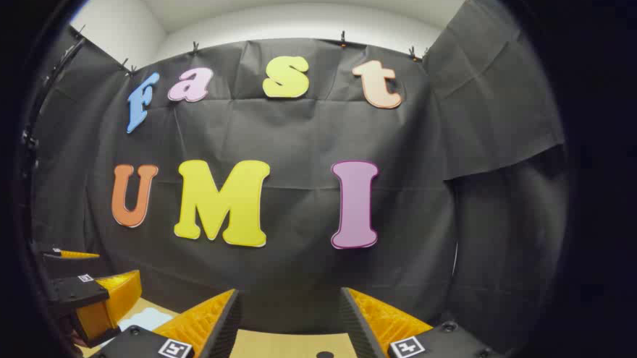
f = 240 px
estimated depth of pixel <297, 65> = 91.4 centimeters.
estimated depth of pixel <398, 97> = 89.3 centimeters.
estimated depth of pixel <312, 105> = 86.6 centimeters.
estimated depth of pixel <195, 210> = 76.9 centimeters.
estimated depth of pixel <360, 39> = 103.8 centimeters.
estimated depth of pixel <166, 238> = 75.5 centimeters.
